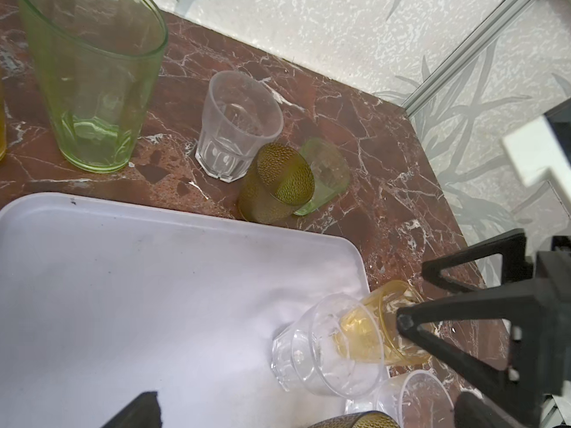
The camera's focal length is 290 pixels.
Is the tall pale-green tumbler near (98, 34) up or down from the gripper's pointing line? Up
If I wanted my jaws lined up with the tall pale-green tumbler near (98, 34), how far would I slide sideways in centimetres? Left: 16.5 cm
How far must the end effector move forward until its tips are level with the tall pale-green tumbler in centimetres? 21.2 cm
